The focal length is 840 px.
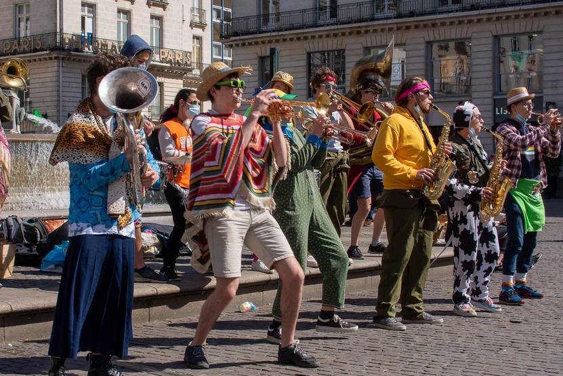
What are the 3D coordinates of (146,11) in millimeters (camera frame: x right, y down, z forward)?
(-8906, -11555, 55102)

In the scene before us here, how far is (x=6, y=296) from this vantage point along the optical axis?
6085 mm

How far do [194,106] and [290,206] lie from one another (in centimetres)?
198

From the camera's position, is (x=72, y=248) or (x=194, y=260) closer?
(x=72, y=248)

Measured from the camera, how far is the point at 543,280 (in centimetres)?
960

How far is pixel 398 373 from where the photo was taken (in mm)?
5141

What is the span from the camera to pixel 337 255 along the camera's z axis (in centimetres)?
634

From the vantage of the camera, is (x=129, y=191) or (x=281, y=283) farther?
(x=281, y=283)

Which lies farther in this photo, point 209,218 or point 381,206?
point 381,206

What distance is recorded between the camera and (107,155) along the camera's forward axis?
179 inches

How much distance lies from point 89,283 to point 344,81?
129 ft

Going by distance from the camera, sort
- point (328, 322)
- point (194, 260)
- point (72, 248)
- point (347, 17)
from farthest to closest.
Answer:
point (347, 17) > point (328, 322) > point (194, 260) > point (72, 248)

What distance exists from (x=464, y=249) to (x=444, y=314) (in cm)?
61

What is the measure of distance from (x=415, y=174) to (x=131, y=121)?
2830 millimetres

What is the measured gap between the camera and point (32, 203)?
49.4ft

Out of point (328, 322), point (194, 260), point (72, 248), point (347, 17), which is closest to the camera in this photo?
point (72, 248)

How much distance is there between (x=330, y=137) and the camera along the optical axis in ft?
19.2

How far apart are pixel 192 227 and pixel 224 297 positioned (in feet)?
1.63

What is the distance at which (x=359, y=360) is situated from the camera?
218 inches

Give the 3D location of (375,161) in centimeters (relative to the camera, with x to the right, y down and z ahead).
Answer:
(74, -21, 662)

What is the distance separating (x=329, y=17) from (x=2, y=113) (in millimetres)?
38403

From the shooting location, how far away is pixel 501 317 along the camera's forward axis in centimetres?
728

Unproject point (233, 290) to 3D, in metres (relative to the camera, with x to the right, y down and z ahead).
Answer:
(-0.29, 0.62, 5.11)
